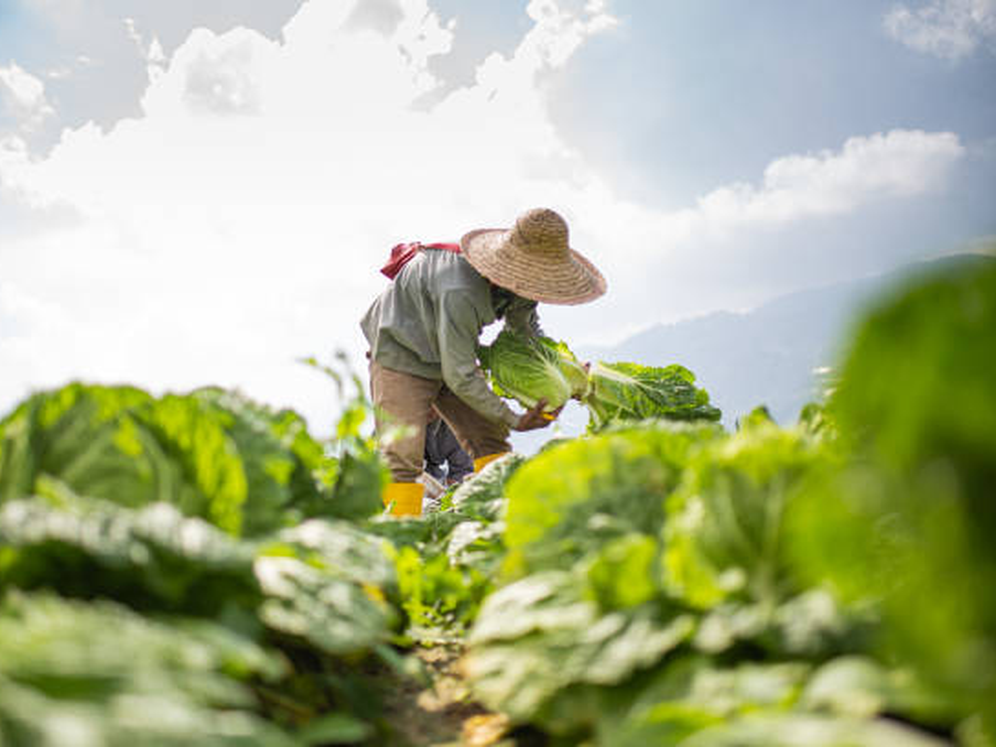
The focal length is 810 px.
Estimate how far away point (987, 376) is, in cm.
69.2
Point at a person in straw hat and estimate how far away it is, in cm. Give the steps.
Location: (451, 334)
Edge pixels: (385, 498), (539, 209)
Apparent span = √((539 − 385)² + (498 − 209)²) = 327 px
Physical span ≈ 103.3 cm
Distance = focal length × physical span ÷ apparent span = 810 × 103.3 ÷ 327 = 255.9 cm
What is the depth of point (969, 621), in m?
0.71
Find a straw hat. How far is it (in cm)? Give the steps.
Location: (535, 260)
Edge pixels: (465, 235), (606, 286)
Apparent span = √((606 − 465)² + (286 − 235)²) = 150 px
Physical span ≈ 45.5 cm
Distance = focal length × physical span ÷ apparent span = 810 × 45.5 ÷ 150 = 245.7 cm
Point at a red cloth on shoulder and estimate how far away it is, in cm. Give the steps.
Location: (409, 255)
Edge pixels: (381, 270), (458, 244)
Apparent span = √((458 − 381)² + (270 − 244)²) = 81 px
Physical span ≈ 27.4 cm
Distance = focal length × physical span ÷ apparent span = 810 × 27.4 ÷ 81 = 274.0 cm
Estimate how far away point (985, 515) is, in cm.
70.5
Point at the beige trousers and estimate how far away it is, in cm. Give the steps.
Location: (414, 418)
Edge pixels: (370, 398), (509, 449)
Apparent span = √((509 − 370)² + (449 − 398)²) = 148 px
Physical span ≈ 48.8 cm
Distance = focal length × physical span ÷ apparent span = 810 × 48.8 ÷ 148 = 267.1 cm
